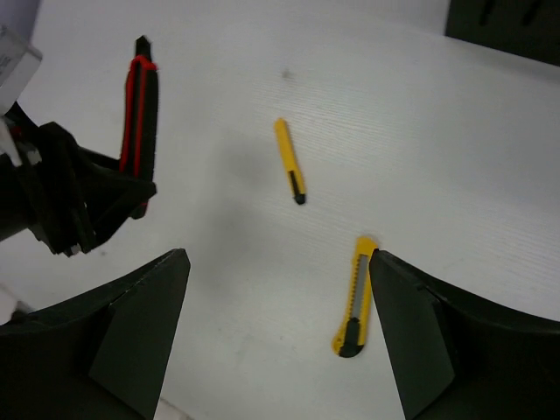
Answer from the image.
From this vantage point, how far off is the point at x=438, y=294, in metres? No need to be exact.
Approximately 0.09 metres.
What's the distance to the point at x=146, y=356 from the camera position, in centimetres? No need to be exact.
Approximately 10 centimetres.
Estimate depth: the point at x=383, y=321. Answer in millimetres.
Approximately 129 millimetres.
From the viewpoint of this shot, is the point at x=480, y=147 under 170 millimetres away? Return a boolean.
False
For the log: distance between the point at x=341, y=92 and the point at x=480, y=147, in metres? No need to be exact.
Approximately 0.15 metres.
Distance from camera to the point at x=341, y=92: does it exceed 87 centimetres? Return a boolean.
False
